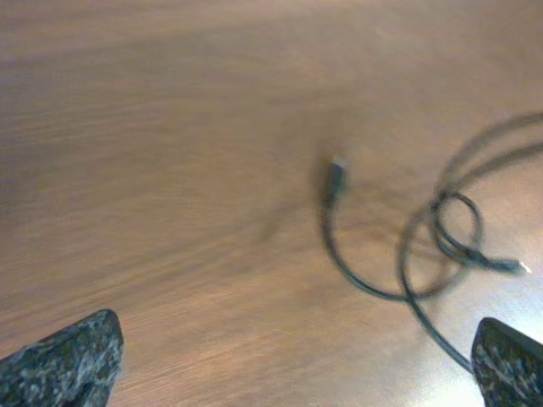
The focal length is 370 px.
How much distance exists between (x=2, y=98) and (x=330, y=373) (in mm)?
408

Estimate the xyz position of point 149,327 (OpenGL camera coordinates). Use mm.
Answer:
(-104, -107, -325)

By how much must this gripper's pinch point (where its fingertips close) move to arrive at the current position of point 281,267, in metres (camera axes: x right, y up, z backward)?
(0.002, -0.026, -0.253)

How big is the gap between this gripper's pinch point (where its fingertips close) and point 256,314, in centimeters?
24.9

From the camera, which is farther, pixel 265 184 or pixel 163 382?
pixel 265 184

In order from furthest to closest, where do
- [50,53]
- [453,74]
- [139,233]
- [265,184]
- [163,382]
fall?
[453,74], [50,53], [265,184], [139,233], [163,382]

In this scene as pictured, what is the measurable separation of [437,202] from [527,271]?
4.71 inches

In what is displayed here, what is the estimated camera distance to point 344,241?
359mm

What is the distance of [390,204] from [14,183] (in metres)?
0.360

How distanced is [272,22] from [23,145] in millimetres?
291

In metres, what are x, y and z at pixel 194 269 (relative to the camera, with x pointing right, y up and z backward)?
(-0.070, -0.060, -0.342)

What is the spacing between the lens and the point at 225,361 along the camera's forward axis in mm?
321

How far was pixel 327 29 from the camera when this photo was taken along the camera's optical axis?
0.437m

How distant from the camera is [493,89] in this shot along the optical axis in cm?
42.8

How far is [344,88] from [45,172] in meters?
0.314

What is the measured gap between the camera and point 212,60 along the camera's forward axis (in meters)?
0.412

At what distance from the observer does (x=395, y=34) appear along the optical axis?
44.3cm

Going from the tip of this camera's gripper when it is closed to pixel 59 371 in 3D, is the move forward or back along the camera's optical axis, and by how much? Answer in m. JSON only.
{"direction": "back", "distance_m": 0.021}

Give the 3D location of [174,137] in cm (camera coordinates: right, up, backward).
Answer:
(-9.6, 6.7, -38.1)

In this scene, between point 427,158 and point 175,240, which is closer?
point 175,240

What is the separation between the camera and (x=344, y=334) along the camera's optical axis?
1.093 feet

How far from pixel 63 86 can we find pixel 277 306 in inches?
12.09

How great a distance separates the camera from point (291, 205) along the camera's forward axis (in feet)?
1.204

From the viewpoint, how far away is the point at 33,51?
15.72 inches

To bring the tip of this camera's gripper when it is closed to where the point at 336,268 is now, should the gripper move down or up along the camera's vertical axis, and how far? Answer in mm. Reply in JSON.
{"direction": "down", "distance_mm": 29}

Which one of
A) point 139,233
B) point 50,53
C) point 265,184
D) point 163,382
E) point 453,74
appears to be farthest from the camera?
point 453,74
